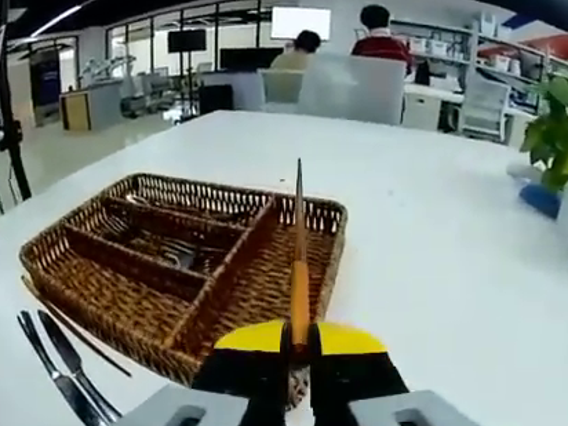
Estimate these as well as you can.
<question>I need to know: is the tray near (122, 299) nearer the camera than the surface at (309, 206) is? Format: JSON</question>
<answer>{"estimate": true}</answer>
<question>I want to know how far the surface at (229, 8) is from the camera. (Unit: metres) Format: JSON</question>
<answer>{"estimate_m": 4.586}</answer>
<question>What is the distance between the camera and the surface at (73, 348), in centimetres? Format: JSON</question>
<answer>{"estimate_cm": 20.7}</answer>
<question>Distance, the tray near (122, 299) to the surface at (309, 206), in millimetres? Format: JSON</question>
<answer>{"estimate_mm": 250}</answer>
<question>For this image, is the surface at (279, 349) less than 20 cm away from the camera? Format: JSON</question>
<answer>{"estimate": true}</answer>
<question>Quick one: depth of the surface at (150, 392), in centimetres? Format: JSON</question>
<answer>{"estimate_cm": 18.7}</answer>
